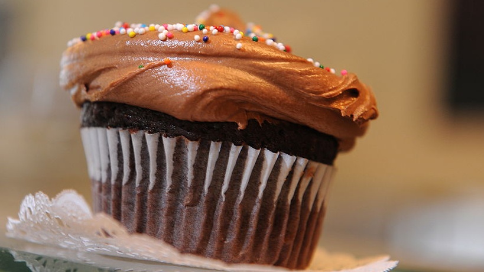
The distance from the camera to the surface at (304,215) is 206 millimeters.
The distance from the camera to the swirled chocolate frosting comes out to 176 millimeters.
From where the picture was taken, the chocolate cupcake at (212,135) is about 185 millimeters away.
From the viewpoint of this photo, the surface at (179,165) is 189 millimeters away.
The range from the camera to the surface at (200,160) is 187 millimeters.
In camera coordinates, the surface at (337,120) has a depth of 195 millimeters.
